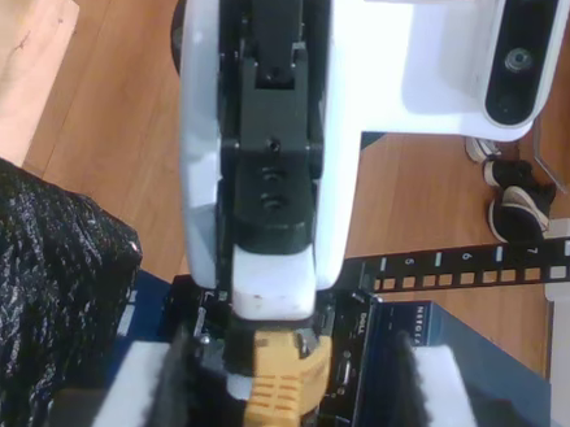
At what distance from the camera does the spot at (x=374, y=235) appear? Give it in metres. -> 2.23
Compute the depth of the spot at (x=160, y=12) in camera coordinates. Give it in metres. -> 1.77
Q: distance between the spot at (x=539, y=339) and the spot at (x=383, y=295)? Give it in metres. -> 2.39
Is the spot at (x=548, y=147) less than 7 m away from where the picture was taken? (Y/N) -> Y
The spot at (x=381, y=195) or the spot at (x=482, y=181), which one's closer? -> spot at (x=381, y=195)
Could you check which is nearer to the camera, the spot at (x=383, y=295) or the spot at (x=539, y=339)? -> spot at (x=383, y=295)
